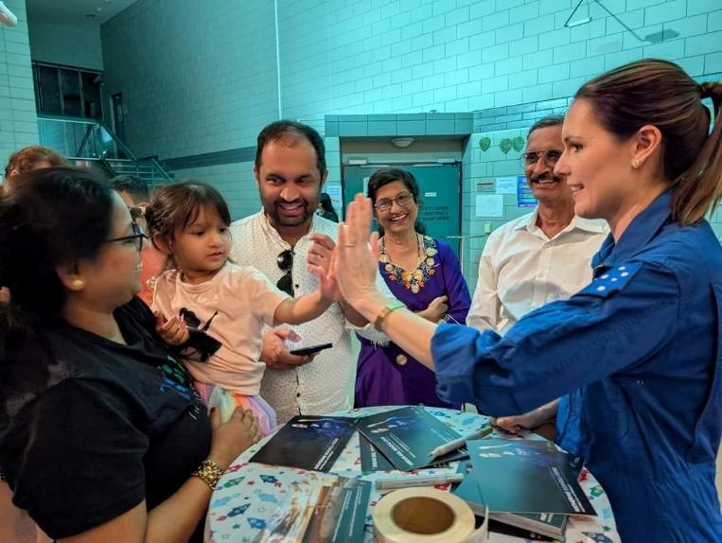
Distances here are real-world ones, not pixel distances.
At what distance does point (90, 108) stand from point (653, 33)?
13.1 meters

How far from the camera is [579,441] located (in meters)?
1.19

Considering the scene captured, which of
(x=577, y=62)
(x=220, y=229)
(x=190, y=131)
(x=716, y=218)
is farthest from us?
(x=190, y=131)

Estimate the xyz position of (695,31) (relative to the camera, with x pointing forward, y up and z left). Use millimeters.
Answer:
(4039, 2002, -2788)

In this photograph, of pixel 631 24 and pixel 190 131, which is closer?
pixel 631 24

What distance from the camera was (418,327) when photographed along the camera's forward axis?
3.55ft

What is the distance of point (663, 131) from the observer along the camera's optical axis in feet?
3.40

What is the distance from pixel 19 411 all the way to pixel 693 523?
4.42 ft

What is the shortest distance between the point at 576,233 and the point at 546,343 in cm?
123

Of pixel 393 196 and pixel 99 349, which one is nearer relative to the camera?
pixel 99 349

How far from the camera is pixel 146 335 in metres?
1.25

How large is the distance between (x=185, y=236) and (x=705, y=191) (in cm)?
142

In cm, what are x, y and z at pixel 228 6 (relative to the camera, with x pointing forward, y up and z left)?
(826, 453, 226)

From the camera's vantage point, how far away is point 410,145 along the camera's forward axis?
225 inches

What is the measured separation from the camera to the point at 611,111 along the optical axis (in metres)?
1.08

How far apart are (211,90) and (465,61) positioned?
208 inches

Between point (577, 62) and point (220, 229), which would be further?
point (577, 62)

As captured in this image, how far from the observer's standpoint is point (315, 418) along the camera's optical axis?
4.74 ft

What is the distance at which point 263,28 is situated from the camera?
25.4ft

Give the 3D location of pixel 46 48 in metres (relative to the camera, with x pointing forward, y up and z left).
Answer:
(11.73, 5.40, 7.61)

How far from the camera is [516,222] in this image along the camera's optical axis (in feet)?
7.29

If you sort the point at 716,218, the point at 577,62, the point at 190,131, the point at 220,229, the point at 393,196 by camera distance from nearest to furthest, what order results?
the point at 220,229 < the point at 393,196 < the point at 716,218 < the point at 577,62 < the point at 190,131

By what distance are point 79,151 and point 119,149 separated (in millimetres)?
850
